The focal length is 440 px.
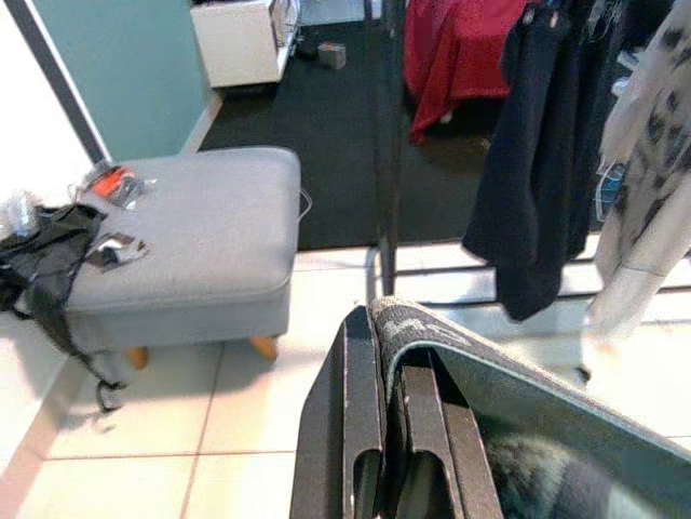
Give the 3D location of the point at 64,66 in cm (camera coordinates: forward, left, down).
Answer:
(110.9, 72.5, -48.1)

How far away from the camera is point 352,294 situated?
126.1 cm

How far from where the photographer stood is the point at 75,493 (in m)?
0.890

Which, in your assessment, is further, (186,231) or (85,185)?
(85,185)

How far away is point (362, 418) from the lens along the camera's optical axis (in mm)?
69

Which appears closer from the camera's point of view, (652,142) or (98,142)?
(652,142)

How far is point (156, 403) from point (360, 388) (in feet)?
3.636

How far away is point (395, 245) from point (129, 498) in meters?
0.739

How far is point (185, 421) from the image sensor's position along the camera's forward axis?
3.256 feet

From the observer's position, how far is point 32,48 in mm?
1010

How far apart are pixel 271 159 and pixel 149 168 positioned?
1.054 feet

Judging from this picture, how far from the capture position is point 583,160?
0.740 m

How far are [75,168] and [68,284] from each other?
455 millimetres

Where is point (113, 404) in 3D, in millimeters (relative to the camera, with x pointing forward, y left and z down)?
(1028, 556, 351)

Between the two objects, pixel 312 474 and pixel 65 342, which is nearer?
pixel 312 474

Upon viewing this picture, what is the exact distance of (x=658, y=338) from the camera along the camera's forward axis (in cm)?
108.0

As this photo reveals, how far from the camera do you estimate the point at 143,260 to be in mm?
856

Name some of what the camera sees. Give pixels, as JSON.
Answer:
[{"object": "cloth", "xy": [431, 341]}]
